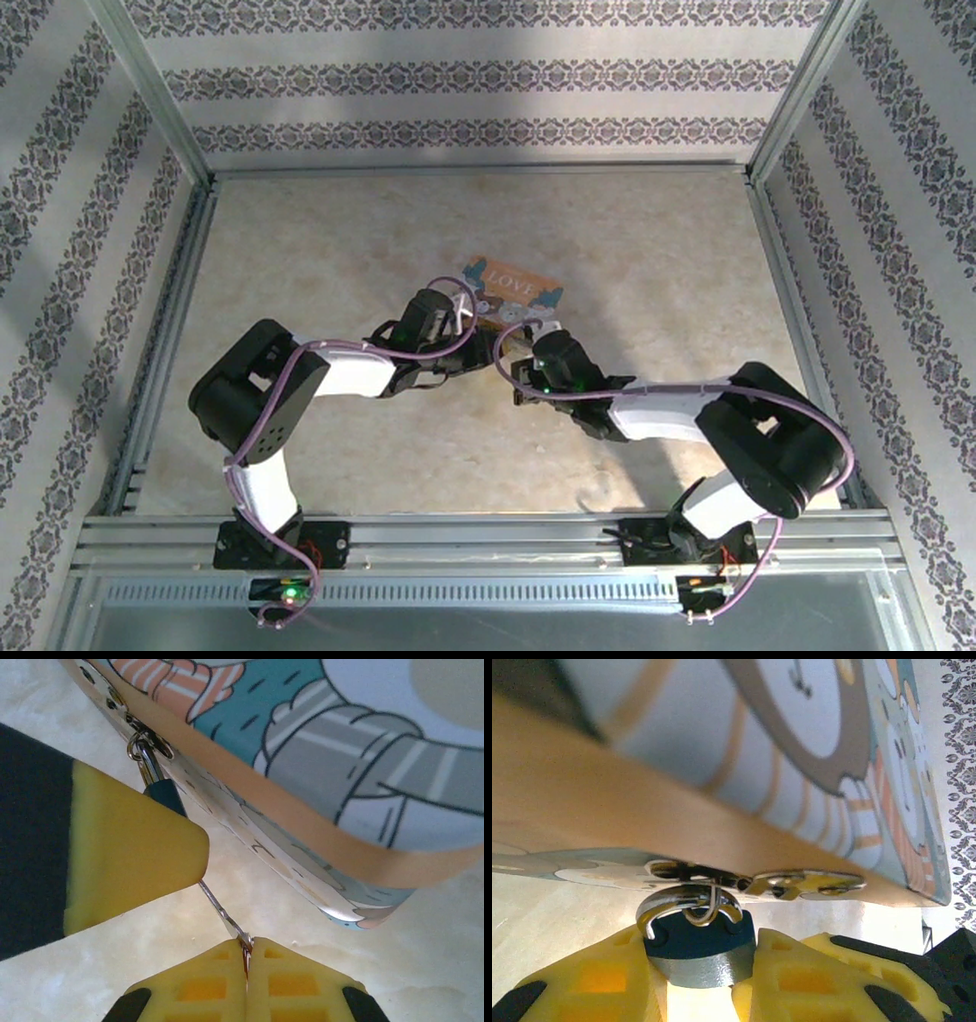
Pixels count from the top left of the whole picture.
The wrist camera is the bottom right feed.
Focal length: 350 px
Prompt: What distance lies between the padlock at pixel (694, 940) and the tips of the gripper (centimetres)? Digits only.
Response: 1.8

